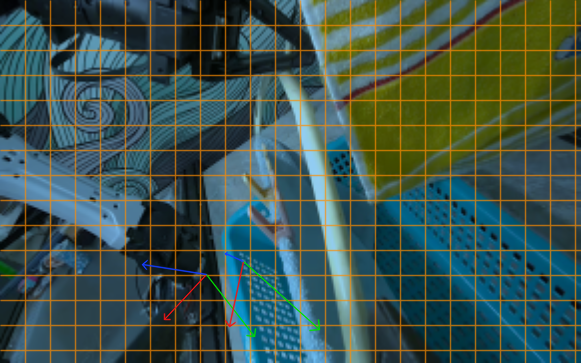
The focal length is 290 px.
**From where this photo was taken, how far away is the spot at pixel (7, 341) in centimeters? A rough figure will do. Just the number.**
63

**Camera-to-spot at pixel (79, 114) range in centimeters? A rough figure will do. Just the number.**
57

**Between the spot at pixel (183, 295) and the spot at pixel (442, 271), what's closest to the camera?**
spot at pixel (442, 271)

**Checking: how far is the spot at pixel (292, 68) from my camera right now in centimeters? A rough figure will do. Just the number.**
21

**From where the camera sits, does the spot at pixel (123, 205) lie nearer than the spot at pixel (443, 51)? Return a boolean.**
false

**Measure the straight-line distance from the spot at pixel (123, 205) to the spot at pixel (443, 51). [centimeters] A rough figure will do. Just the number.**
41

